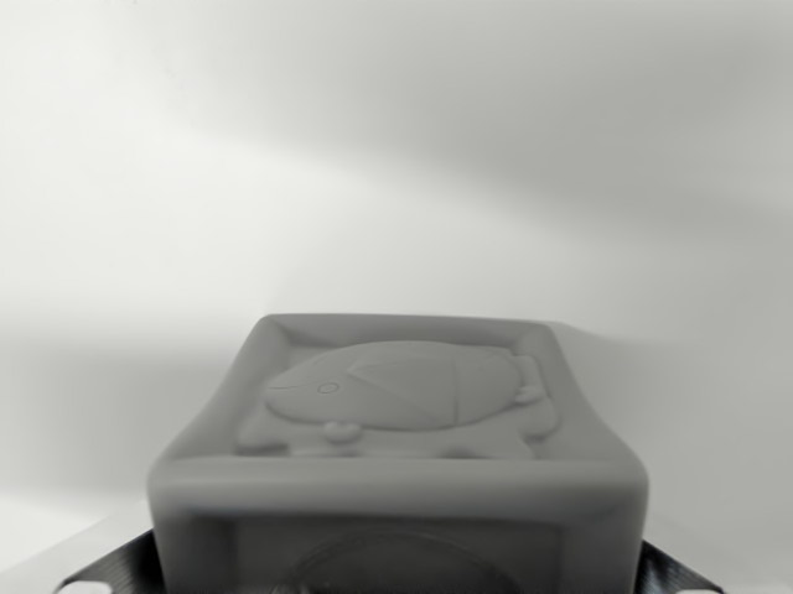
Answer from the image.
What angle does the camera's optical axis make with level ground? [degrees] 74
